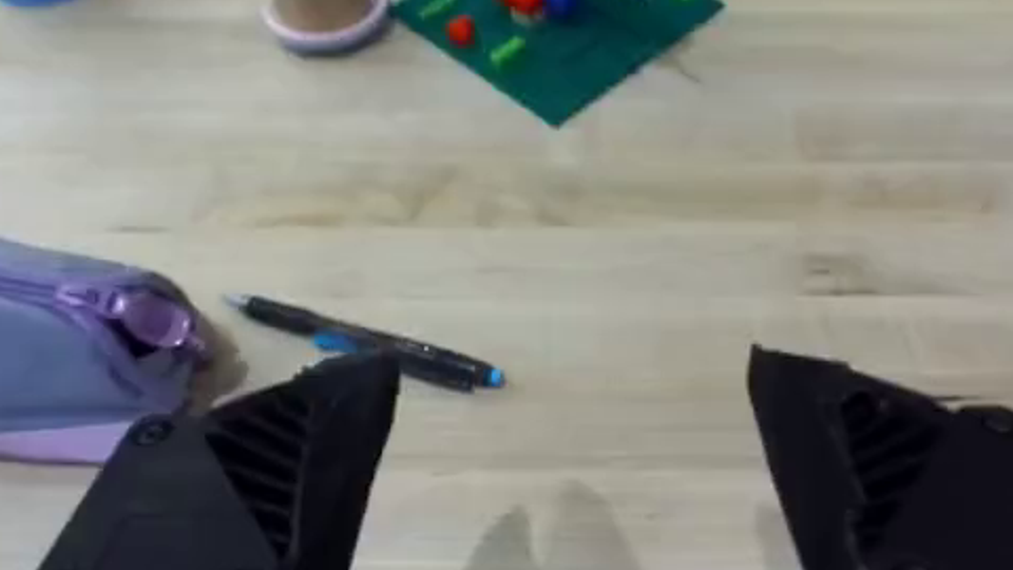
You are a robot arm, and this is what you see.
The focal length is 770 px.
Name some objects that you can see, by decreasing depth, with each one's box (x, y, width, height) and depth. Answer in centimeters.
red lego brick: [445, 15, 30, 34]; 48.2 cm
black pen: [224, 296, 280, 95]; 35.9 cm

